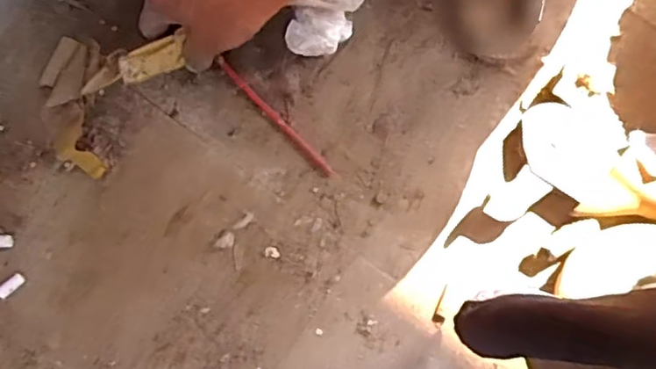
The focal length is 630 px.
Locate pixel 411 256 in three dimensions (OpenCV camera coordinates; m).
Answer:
(0.064, 0.056, 0.482)

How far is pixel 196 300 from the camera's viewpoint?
18.69 inches

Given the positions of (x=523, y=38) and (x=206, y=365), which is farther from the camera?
(x=523, y=38)

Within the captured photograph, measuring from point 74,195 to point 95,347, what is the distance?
117 mm

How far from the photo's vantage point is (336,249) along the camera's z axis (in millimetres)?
483

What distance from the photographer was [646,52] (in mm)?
516

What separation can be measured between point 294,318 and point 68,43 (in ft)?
0.932

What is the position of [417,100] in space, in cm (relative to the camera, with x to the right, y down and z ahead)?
(7.2, -6.8, 50.9)

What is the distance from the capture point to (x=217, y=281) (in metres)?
0.477

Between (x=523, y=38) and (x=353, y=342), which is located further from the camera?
(x=523, y=38)

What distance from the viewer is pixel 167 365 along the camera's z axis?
1.524 ft

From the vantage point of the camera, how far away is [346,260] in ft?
1.580

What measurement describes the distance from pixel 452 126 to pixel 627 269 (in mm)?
166

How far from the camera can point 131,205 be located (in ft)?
1.608

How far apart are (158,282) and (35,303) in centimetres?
9.3

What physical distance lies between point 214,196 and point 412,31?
210 millimetres

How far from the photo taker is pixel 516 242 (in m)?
0.484

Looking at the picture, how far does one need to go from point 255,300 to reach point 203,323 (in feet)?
0.141

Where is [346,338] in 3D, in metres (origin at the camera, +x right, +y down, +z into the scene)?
(0.014, 0.115, 0.470)

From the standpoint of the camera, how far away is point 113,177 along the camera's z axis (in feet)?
1.615
